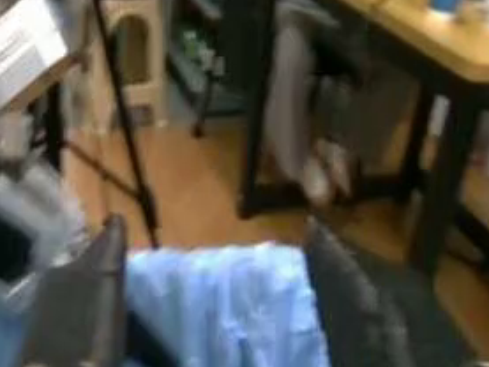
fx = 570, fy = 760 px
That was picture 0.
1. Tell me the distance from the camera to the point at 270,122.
Approx. 2.09 metres.
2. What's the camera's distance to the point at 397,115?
Approx. 2.26 metres.
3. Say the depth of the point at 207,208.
Approx. 2.18 metres.
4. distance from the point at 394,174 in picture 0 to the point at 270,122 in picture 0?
Approx. 0.63 metres.
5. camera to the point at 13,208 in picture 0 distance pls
Approx. 0.24 metres.
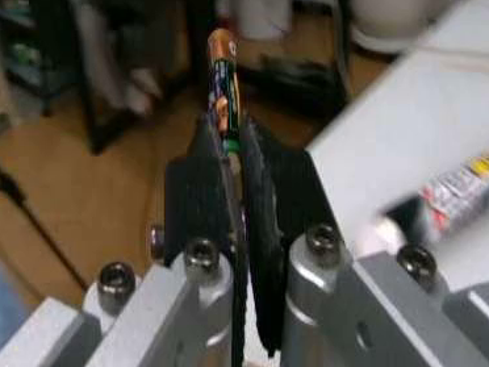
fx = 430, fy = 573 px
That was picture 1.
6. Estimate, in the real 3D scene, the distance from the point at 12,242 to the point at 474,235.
Approx. 1.70 metres.
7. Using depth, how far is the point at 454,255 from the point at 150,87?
Approx. 1.94 metres.
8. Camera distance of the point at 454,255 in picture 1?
Approx. 0.32 metres.
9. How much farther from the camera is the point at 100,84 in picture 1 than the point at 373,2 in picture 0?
0.52 metres.
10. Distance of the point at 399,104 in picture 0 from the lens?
Approx. 2.24 metres.
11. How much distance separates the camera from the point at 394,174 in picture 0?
Approx. 2.43 metres.
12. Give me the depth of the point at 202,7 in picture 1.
Approx. 1.14 metres.
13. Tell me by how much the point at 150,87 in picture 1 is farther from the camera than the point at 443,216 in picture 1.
Approx. 1.79 metres.
